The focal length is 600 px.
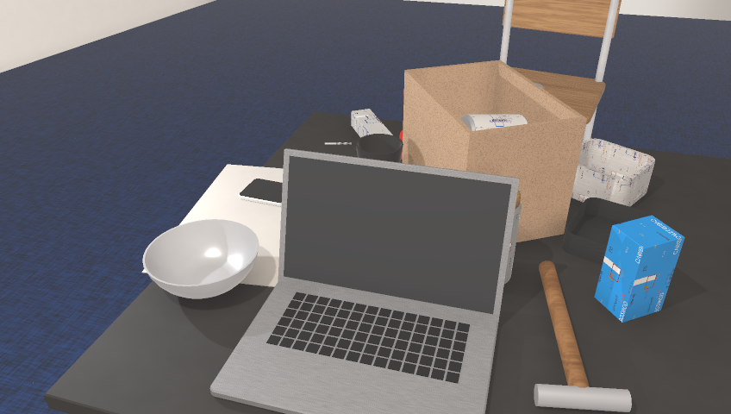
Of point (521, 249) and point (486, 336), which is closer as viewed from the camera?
point (486, 336)

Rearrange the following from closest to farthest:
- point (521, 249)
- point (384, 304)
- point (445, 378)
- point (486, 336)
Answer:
point (445, 378) < point (486, 336) < point (384, 304) < point (521, 249)

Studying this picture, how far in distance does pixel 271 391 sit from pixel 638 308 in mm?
530

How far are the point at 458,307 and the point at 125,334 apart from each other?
47.8cm

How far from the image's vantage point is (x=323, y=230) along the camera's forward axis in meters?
0.90

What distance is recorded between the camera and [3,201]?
249.0cm

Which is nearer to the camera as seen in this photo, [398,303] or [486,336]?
[486,336]

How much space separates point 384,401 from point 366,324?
136 millimetres

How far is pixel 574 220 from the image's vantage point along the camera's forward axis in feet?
3.44

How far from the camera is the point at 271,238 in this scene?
3.471 ft

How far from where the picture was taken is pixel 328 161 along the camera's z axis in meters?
0.87

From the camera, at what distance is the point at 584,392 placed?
731mm

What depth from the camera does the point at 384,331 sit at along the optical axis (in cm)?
84.1

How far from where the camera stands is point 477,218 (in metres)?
0.83

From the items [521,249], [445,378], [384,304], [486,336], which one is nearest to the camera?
[445,378]

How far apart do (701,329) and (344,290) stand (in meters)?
0.52

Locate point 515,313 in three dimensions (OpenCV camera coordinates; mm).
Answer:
(221, 158, 891)

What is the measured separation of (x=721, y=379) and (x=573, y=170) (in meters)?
0.38

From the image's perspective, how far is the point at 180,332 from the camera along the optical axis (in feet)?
2.83

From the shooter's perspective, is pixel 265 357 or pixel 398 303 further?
pixel 398 303

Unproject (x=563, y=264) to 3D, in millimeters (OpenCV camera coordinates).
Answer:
(326, 94, 991)

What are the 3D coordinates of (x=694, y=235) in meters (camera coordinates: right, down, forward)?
(0.579, 0.049, 1.060)

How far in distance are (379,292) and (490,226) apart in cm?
19.3
